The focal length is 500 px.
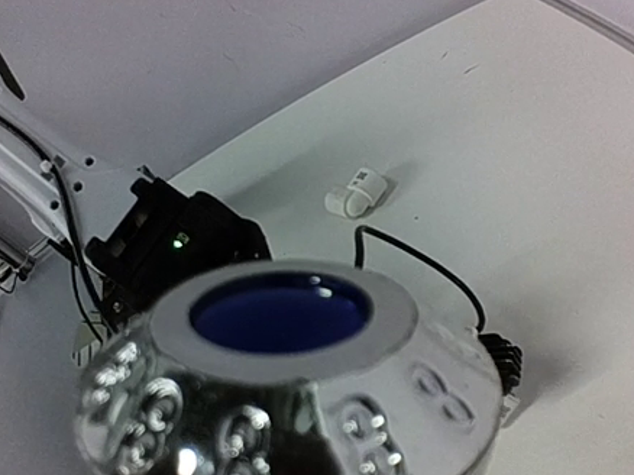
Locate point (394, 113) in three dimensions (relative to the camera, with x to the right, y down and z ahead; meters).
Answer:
(0.103, -0.166, 0.650)

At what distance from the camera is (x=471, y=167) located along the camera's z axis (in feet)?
1.76

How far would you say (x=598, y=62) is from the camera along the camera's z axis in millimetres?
549

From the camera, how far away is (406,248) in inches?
20.00

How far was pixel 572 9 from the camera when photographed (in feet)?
2.14

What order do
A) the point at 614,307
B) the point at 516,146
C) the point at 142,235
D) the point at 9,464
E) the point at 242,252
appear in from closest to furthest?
the point at 142,235 → the point at 242,252 → the point at 614,307 → the point at 516,146 → the point at 9,464

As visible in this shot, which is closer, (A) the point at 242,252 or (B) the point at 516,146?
(A) the point at 242,252

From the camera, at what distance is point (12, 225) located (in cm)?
79.8

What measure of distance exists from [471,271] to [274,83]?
1.542ft

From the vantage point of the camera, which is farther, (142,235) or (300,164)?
(300,164)

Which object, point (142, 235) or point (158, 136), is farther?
point (158, 136)

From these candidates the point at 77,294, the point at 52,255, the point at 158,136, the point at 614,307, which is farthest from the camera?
the point at 52,255

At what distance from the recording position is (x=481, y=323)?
0.42 m

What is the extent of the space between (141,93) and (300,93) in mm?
255

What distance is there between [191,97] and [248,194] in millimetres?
203

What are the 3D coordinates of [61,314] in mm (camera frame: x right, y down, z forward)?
(-402, 118, 709)

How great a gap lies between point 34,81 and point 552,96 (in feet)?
2.37

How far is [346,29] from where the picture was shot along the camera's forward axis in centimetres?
74.1

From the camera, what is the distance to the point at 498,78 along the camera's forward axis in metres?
0.61

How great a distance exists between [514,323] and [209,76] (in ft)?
1.87

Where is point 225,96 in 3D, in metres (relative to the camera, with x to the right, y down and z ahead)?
(-0.145, -0.224, 0.762)

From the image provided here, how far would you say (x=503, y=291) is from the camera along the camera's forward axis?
432 millimetres

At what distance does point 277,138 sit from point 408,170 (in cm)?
24.0
